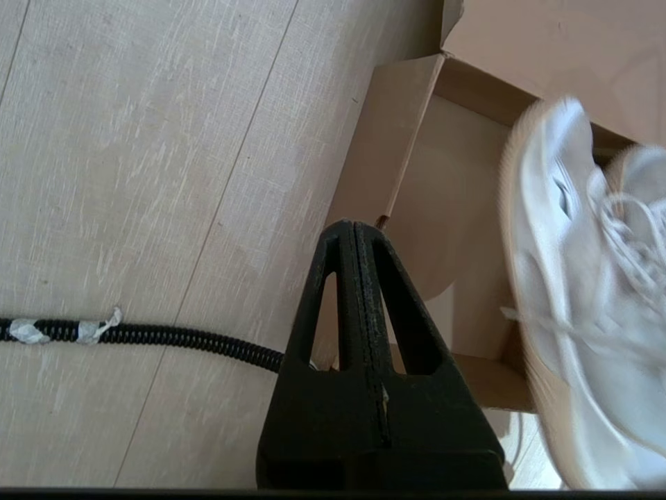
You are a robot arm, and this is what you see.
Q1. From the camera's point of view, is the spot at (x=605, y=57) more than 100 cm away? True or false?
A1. False.

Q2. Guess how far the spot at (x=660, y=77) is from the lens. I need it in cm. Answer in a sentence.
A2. The camera is separated from the spot at (x=660, y=77) by 49.1 cm.

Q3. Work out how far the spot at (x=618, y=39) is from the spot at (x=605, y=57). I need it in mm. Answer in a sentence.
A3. The estimated distance from the spot at (x=605, y=57) to the spot at (x=618, y=39) is 28 mm.

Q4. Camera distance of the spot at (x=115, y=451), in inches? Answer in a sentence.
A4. The estimated depth of the spot at (x=115, y=451) from the camera is 19.1 in.

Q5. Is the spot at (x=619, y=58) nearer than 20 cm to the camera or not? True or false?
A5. False.

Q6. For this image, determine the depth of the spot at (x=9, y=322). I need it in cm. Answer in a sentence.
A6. The estimated depth of the spot at (x=9, y=322) from the camera is 40.5 cm.

